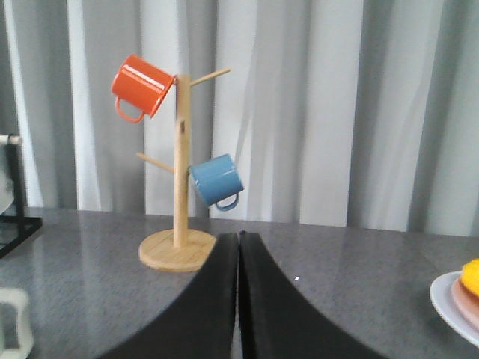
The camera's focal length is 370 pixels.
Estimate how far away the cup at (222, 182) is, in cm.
56.3
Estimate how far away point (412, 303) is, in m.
0.519
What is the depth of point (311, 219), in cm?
75.7
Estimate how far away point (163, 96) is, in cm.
51.9
